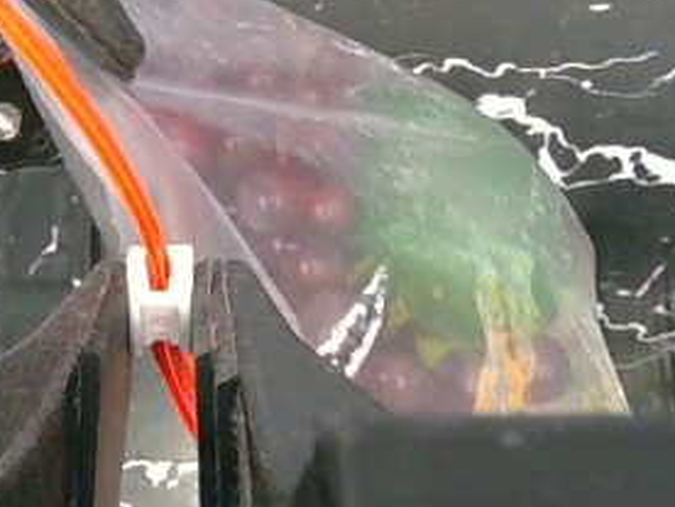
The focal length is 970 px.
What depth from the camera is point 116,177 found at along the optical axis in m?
0.132

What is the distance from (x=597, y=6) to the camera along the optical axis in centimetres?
44.2

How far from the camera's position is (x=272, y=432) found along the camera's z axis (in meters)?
0.079

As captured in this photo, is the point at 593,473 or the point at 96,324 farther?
the point at 96,324

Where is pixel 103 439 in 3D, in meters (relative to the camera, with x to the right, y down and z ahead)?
(-0.025, 0.019, 0.101)

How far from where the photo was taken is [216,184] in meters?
0.160

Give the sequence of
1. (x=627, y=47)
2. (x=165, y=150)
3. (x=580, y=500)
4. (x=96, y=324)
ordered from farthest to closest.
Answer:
1. (x=627, y=47)
2. (x=165, y=150)
3. (x=96, y=324)
4. (x=580, y=500)

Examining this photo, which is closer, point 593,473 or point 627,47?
point 593,473

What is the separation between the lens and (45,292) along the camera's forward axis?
0.460 m

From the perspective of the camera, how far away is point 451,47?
44.9 centimetres

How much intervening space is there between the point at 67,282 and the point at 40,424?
15.56 inches

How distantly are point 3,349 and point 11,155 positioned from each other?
0.097 meters

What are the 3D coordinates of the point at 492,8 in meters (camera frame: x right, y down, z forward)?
(0.071, -0.114, 0.449)

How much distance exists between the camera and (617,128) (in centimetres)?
43.1

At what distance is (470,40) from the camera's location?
1.471ft

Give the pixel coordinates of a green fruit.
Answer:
(438, 263)

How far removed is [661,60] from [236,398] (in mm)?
387

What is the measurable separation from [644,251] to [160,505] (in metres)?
0.236
